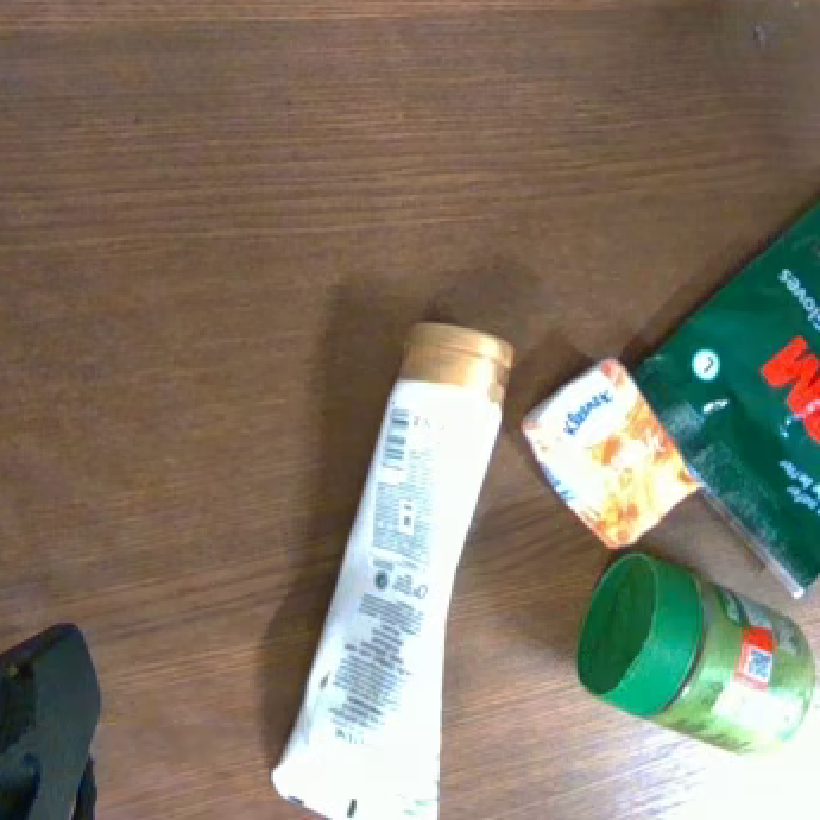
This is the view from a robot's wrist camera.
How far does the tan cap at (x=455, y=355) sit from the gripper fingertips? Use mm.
233 mm.
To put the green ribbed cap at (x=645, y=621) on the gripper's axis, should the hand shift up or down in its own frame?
Down.
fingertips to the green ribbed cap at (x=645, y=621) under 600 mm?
Yes.
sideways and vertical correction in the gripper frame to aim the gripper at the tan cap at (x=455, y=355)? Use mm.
10 mm to the left, then 55 mm down.
